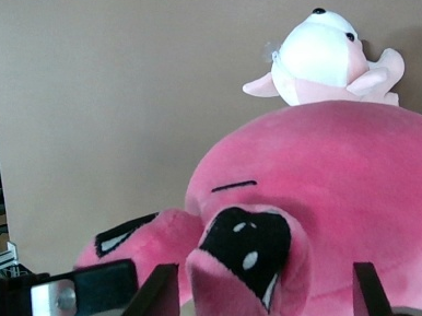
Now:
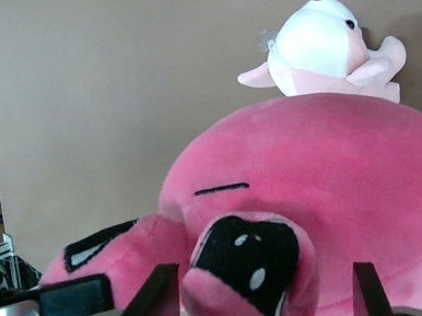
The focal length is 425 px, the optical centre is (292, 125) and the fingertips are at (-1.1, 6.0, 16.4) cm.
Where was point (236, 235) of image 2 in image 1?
[236, 223]
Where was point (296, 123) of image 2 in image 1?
[304, 127]
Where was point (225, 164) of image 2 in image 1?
[238, 164]
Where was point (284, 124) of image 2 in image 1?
[293, 128]
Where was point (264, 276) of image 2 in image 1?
[257, 258]
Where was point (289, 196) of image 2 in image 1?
[290, 192]
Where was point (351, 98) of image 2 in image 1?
[358, 105]
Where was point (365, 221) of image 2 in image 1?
[360, 216]
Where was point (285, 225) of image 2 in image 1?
[280, 216]
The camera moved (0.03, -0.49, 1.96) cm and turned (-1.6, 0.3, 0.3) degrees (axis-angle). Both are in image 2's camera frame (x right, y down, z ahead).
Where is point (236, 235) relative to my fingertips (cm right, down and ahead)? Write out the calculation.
In image 1: (236, 223)
Lens distortion: small
Corrected for the turn = (236, 223) rotated by (1.6, -0.3, -0.3) degrees = (235, 211)
Disparity in y = 211 - 235 = -24 px
Pixels from centre = 211 - 125 = 86 px
Depth = (focal length * move down - pixels from centre * move ahead) / disparity = (425 * (-0.49) - 86 * 1.96) / (-24) = (-208.25 - 168.56) / (-24) = -376.81 / (-24) = 15.7 cm
Right of the camera = (x - centre x) * depth / focal length = (236 - 292) * 15.7 / 425 = -2.1 cm
Down from the camera = (y - centre y) * depth / focal length = (235 - 125) * 15.7 / 425 = 4.1 cm
Offset = (right, down, depth) - fingertips = (-2.1, 4.1, 15.7) - (-1.1, 6.0, 16.4) = (-1.0, -1.9, -0.7) cm
Is that point where the fingertips would close? no
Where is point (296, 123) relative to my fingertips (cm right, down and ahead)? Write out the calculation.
In image 1: (304, 127)
Lens distortion: small
Corrected for the turn = (304, 127) rotated by (1.6, -0.3, -0.3) degrees = (302, 115)
Disparity in y = 115 - 123 = -8 px, too small to triangulate
Depth: about 19.9 cm
Right of the camera = (x - centre x) * depth / focal length = (296 - 292) * 19.9 / 425 = 0.2 cm
Down from the camera = (y - centre y) * depth / focal length = (123 - 125) * 19.9 / 425 = -0.1 cm
Offset = (right, down, depth) - fingertips = (0.2, -0.1, 19.9) - (-1.1, 6.0, 16.4) = (1.3, -6.1, 3.5) cm
Is that point where the fingertips would close? no
